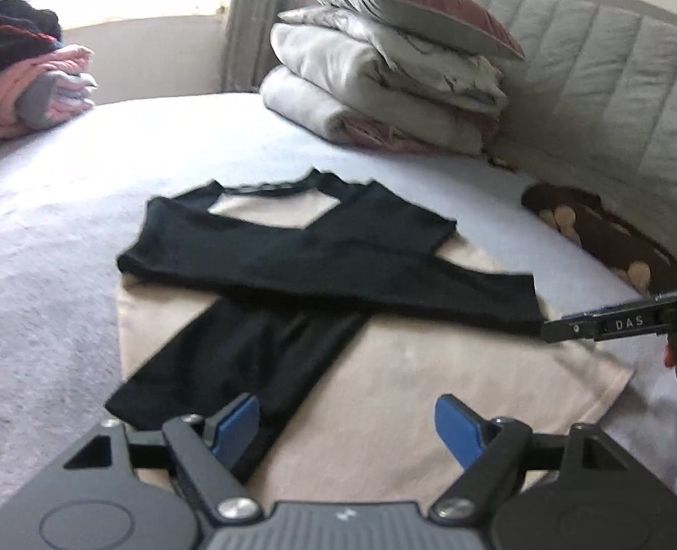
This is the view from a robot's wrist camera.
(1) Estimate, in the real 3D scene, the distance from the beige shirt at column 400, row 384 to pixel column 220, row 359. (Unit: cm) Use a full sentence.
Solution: The vector from the beige shirt at column 400, row 384 to pixel column 220, row 359 has a length of 11.5 centimeters.
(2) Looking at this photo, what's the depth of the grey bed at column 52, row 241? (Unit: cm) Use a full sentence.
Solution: In this image, the depth of the grey bed at column 52, row 241 is roughly 31.6 centimeters.
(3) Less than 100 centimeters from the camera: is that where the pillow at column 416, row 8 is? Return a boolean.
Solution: true
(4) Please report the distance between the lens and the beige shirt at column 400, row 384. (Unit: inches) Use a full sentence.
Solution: The camera is separated from the beige shirt at column 400, row 384 by 9.0 inches.
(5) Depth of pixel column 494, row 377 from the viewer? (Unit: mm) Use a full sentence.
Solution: Pixel column 494, row 377 has a depth from the camera of 245 millimeters.
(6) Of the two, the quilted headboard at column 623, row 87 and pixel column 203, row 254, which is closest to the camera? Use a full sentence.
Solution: Looking at the quilted headboard at column 623, row 87 and pixel column 203, row 254, what sits nearer the lens is pixel column 203, row 254.
